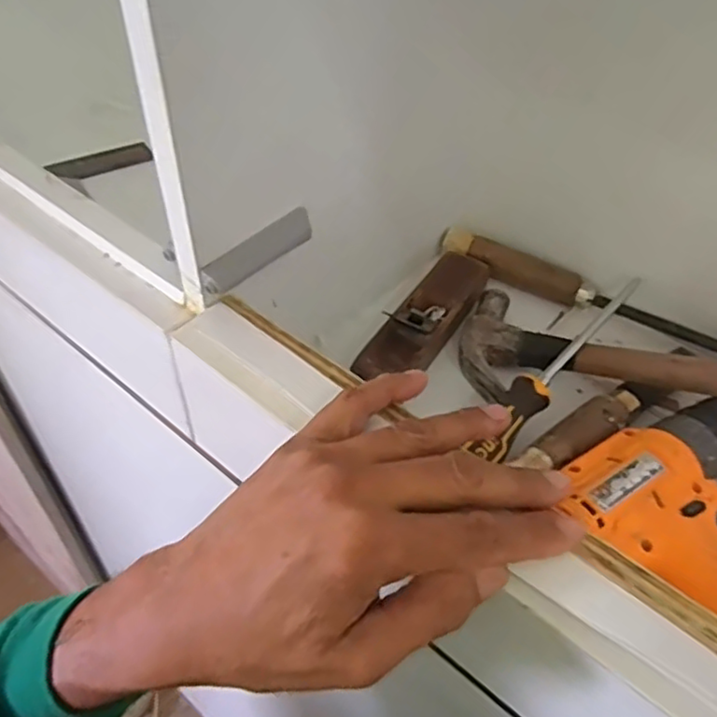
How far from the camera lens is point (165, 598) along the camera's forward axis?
0.260 meters

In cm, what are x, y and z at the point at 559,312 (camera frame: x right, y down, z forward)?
(15.9, -3.7, 51.1)

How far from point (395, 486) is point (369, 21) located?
10.61 inches

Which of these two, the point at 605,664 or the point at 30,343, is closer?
the point at 605,664

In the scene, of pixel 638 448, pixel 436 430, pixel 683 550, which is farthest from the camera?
pixel 638 448

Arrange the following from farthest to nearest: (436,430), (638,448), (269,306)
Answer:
(269,306) > (638,448) > (436,430)

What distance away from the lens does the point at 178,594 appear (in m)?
0.258

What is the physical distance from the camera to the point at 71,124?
667 mm

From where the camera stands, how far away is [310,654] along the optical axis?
240mm

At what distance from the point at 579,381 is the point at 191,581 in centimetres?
31.2

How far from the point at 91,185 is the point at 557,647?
574 millimetres

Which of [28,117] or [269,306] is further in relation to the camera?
[28,117]

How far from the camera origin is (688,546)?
1.089ft

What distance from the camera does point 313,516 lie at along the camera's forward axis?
0.245 m

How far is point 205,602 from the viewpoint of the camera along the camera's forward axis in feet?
0.824

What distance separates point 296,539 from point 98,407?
2.282 feet

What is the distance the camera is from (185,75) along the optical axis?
0.290 meters

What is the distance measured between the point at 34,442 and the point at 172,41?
71.6 centimetres

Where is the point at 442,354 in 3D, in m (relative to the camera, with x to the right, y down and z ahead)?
(0.062, -0.003, 0.483)

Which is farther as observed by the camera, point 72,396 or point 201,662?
point 72,396

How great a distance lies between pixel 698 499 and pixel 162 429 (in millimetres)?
721

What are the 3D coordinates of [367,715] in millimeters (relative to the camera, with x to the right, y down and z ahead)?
(18, 717, 1306)

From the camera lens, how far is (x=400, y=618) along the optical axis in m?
0.247
